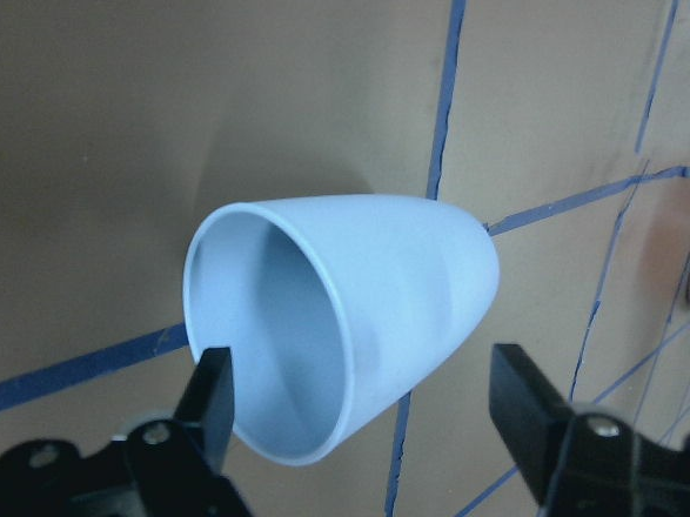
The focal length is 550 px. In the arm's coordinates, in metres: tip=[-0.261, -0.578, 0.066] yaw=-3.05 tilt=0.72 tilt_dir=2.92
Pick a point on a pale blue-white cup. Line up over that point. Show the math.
Pale blue-white cup: at (339, 299)
Spot straight below the gripper: (363, 366)
Error right in the image ~ -0.013 m
Error up in the image ~ 0.030 m
Image right, in the arm's axes = (cos(yaw), sin(yaw)) = (cos(-3.05), sin(-3.05)) = (-0.996, -0.091)
Image up, in the arm's axes = (-sin(yaw), cos(yaw)) = (0.091, -0.996)
Move = error right * image right + error up * image up = -0.013 * (-0.996, -0.091) + 0.030 * (0.091, -0.996) = (0.016, -0.029) m
Goal = tip + move = (-0.261, -0.578) + (0.016, -0.029) = (-0.245, -0.607) m
Length of the move = sqrt(0.016**2 + (-0.029)**2) = 0.033 m
Lined up to begin with (within 0.02 m)? 0.033 >= 0.02, so no
